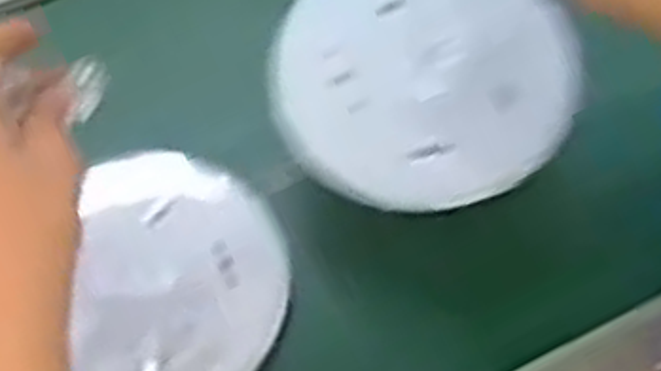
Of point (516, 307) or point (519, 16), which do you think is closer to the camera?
point (519, 16)

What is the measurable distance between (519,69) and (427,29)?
4.6 centimetres

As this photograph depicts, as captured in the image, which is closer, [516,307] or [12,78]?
[12,78]

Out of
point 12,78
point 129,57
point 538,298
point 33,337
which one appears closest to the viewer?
point 33,337

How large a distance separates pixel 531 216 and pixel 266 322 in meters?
0.17

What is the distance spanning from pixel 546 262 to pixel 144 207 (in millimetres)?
211

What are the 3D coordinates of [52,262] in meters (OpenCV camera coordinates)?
(-0.089, 0.024, 0.420)

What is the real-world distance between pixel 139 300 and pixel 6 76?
119 mm

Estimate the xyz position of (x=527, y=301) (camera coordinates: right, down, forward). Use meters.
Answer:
(0.102, 0.061, 0.662)

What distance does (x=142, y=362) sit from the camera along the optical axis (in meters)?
0.53

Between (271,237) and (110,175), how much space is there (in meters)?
0.08

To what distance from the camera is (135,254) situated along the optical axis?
0.57 m

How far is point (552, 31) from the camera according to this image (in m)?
0.54

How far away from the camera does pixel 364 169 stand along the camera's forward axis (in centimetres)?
55.0

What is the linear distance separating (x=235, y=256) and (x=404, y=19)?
12.9 cm

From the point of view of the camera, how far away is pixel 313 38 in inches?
22.41

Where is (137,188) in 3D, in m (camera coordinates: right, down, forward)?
(-0.086, 0.001, 0.582)

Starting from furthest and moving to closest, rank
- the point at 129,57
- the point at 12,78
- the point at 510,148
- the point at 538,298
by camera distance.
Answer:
the point at 129,57, the point at 538,298, the point at 510,148, the point at 12,78

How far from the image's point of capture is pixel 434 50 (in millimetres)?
556

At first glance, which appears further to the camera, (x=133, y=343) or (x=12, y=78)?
(x=133, y=343)

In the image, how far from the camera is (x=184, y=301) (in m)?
0.56

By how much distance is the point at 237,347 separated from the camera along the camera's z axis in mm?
549
